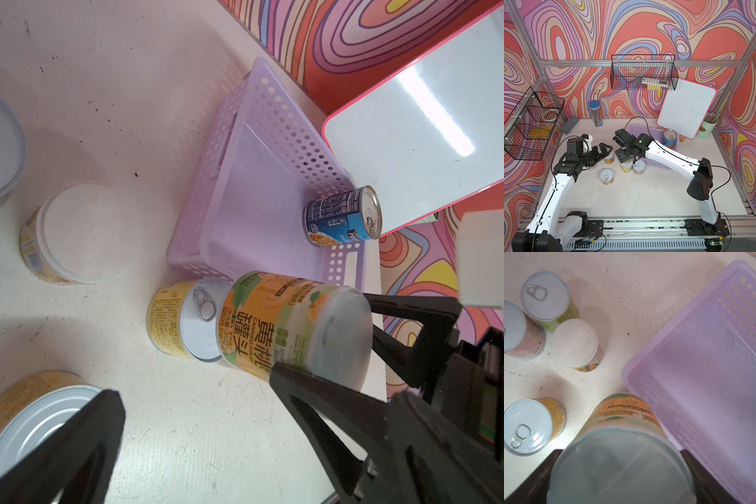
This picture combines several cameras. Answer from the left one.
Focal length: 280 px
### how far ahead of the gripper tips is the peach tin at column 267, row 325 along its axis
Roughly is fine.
9 cm

